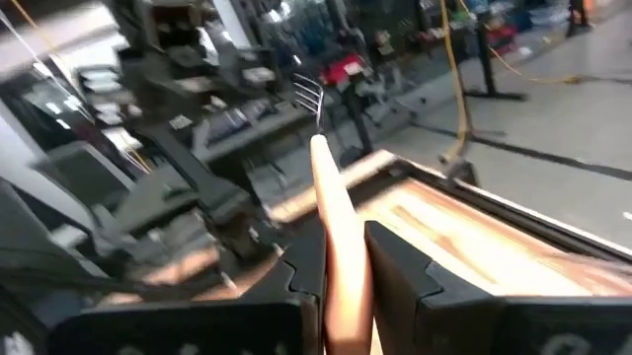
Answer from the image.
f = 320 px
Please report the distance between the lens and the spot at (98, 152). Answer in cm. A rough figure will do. 171 cm.
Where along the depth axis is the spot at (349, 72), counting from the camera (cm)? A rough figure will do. 228 cm.
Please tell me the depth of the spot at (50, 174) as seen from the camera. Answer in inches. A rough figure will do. 70 in.
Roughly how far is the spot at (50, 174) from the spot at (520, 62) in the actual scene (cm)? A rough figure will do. 438 cm.
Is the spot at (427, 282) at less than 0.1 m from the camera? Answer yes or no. Yes.
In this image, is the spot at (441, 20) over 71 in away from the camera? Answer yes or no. Yes.
